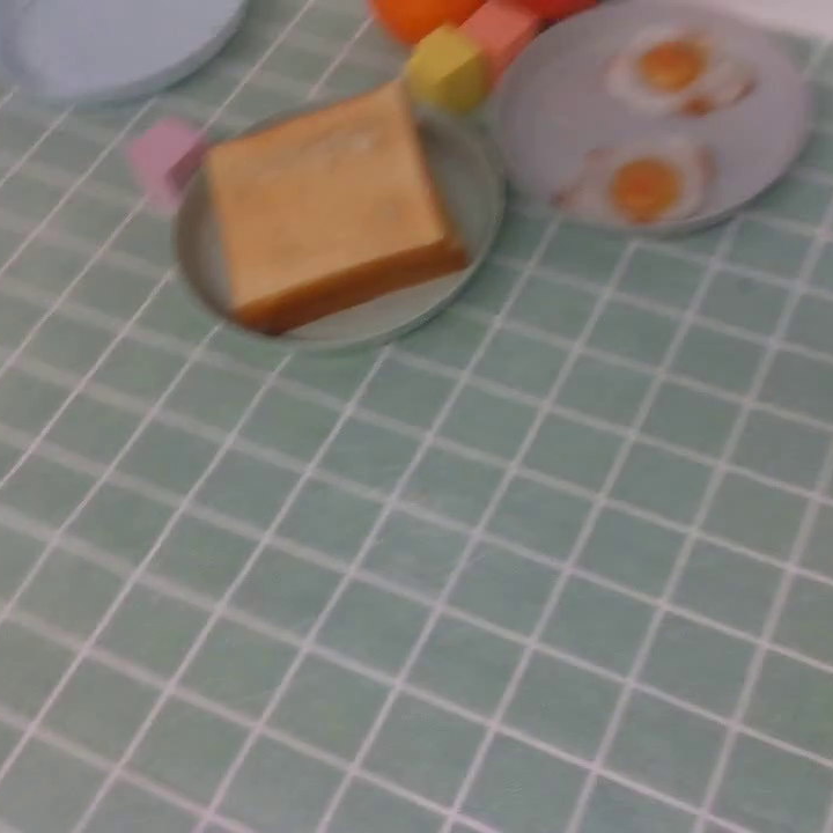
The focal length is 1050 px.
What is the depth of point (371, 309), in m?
0.583
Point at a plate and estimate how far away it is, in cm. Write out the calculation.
Location: (560, 117)
Opposite edges: (500, 84), (800, 150)
Apparent size = √((800 - 500)² + (150 - 84)²) = 307 px
Real size ≈ 18.6 cm
Depth = focal length × real size / apparent size = 1050 × 18.6 / 307 = 63.6 cm
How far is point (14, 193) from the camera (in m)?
0.660
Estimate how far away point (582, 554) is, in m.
0.499
